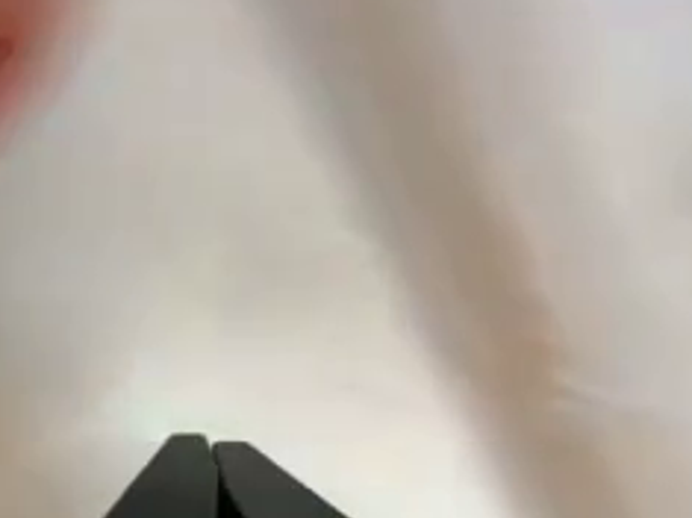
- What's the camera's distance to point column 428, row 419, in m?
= 0.147
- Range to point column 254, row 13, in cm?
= 11.7
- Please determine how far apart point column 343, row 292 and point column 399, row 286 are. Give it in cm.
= 0.9
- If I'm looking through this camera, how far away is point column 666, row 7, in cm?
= 15.2
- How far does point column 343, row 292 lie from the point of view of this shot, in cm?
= 13.3
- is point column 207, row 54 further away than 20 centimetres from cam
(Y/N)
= N
